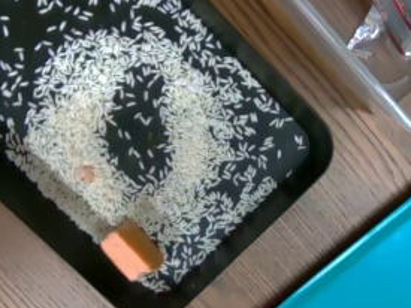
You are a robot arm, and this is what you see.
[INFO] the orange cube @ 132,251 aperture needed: 0.036 metres
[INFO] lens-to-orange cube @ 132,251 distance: 0.323 metres
